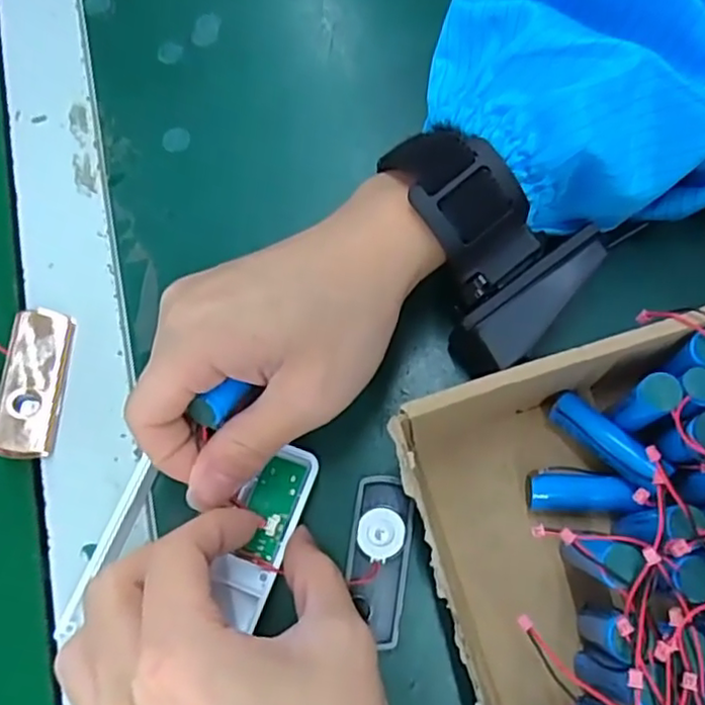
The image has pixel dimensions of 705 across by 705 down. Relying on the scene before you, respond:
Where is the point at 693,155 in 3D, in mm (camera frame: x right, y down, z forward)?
(121, -70, 224)

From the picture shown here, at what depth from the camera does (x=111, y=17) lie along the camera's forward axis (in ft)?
1.155

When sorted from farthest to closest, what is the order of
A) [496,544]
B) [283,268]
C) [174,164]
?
[174,164] > [496,544] > [283,268]

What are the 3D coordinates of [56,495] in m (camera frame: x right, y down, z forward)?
(-0.120, 0.058, 0.278)

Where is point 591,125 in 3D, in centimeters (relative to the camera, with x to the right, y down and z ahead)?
(8.2, -7.7, 21.8)

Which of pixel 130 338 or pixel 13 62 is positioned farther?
pixel 13 62

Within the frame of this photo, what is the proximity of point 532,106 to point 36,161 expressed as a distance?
23.4 centimetres

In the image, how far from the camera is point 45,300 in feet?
0.994

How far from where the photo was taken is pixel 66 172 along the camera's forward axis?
1.055ft

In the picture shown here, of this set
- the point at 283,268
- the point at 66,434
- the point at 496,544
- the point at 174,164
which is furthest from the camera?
the point at 174,164

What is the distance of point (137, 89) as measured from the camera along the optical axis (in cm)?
33.5

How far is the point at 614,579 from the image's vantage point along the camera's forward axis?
0.197 metres

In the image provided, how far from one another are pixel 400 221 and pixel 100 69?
0.664 feet

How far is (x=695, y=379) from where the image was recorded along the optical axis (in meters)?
0.213

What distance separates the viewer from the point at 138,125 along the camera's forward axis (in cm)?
32.8

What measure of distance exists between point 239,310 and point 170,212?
121mm

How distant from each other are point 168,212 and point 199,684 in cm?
21.3

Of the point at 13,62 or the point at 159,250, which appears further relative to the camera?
the point at 13,62

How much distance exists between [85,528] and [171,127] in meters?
0.188

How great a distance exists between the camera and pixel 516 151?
0.759ft

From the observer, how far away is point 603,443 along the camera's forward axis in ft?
0.787

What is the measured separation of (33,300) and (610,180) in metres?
0.248

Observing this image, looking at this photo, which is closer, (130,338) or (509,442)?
(509,442)
